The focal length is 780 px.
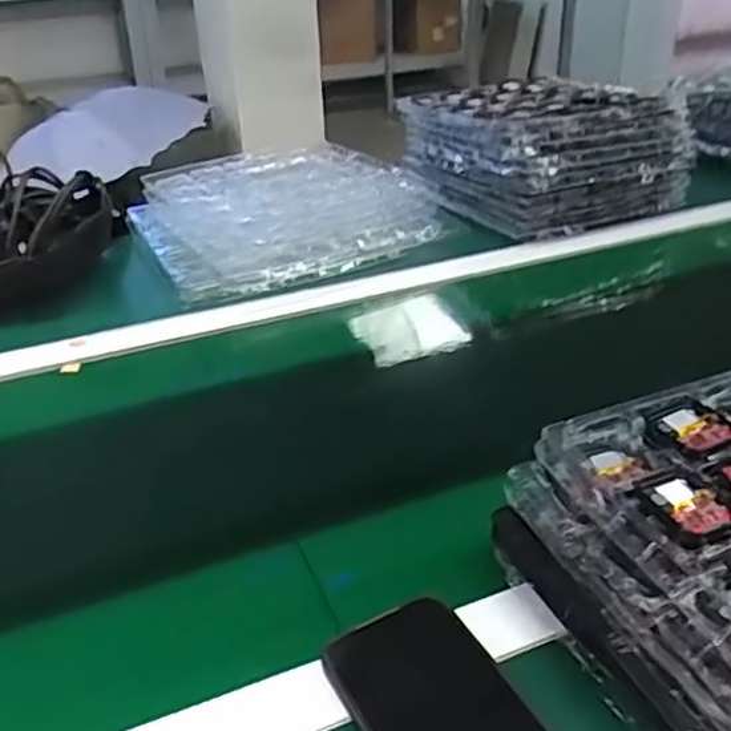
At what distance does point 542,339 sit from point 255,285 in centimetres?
39.5

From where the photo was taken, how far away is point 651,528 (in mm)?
385

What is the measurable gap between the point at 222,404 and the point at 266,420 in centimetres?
6.5

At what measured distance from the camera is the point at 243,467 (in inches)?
43.48

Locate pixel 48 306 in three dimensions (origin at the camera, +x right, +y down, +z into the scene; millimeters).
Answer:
(-371, -69, 914)

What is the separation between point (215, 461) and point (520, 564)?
2.391ft

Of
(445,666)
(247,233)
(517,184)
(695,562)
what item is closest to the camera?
(695,562)

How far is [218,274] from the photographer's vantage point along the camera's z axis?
0.825 metres

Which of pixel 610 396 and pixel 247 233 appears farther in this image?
pixel 610 396

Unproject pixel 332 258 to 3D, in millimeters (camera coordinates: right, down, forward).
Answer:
(-36, -119, 865)

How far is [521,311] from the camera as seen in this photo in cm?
101.0

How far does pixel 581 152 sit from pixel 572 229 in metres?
0.095

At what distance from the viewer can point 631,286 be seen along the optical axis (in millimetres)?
1099

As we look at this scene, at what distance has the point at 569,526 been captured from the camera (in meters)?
0.425

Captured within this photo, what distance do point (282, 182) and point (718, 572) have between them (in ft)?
2.595

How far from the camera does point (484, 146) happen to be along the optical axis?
0.937 m

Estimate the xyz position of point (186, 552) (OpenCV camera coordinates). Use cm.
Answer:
(-24.9, 26.0, 108.6)

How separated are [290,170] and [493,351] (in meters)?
0.369

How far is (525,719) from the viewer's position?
38.2 centimetres

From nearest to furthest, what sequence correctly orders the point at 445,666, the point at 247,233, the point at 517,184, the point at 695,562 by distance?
the point at 695,562 < the point at 445,666 < the point at 247,233 < the point at 517,184

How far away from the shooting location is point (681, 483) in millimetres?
398

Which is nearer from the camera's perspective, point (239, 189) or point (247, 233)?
point (247, 233)
